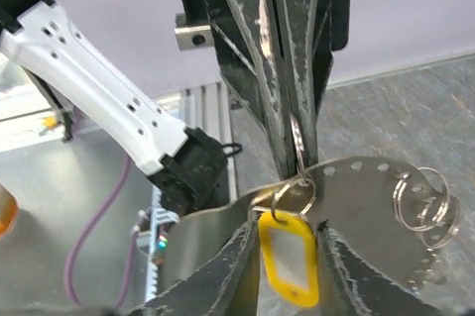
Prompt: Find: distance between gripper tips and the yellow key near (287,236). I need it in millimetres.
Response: 3

